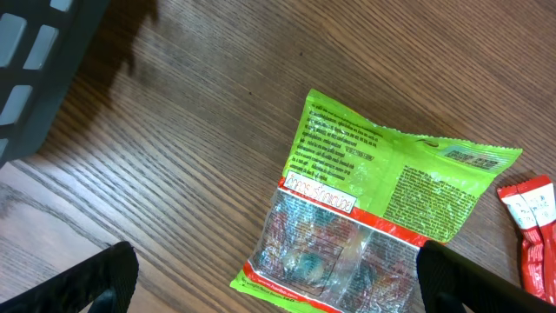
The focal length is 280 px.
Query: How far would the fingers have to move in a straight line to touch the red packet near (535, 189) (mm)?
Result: 216
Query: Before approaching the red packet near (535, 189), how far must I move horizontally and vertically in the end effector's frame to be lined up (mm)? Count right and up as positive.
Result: [187, -38]
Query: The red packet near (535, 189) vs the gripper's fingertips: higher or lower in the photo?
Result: higher
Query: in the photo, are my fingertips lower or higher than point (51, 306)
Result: higher
